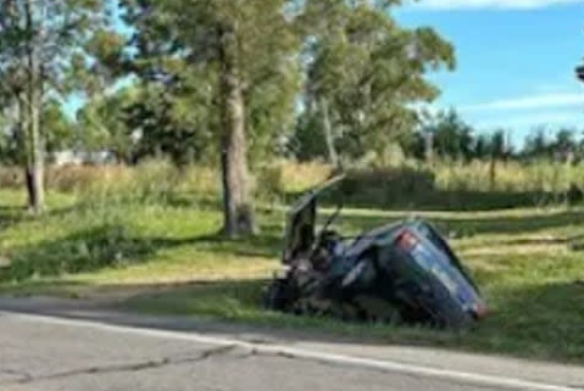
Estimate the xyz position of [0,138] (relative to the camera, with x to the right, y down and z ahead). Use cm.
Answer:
(-1102, -218, 4401)

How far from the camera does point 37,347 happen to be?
11601 mm

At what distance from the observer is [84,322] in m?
13.8

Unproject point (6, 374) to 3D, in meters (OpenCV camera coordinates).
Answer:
(-2.45, 1.54, 9.95)

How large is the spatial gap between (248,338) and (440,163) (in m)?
31.5

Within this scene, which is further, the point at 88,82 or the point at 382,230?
the point at 88,82

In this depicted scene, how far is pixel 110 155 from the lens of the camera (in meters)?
61.9

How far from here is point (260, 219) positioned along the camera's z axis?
85.7ft

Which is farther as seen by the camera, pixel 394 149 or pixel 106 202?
pixel 394 149

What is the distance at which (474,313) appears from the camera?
13558 mm

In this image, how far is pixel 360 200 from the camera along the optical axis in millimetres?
39573

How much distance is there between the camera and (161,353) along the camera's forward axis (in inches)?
437

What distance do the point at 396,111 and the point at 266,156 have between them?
62.3ft

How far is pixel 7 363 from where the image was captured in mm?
10573

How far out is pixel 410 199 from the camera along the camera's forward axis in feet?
128

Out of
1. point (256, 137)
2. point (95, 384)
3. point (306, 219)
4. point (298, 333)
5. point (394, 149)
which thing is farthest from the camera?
point (394, 149)

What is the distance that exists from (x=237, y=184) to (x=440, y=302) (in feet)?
33.2

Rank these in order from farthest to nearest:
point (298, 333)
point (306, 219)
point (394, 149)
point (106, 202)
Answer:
point (394, 149) → point (106, 202) → point (306, 219) → point (298, 333)

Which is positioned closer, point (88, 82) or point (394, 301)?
point (394, 301)

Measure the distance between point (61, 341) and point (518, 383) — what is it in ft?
16.2

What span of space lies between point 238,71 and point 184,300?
7.04 m

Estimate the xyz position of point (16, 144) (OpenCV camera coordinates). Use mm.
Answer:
(-8147, -1520, 34418)

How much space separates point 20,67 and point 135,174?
31.1ft
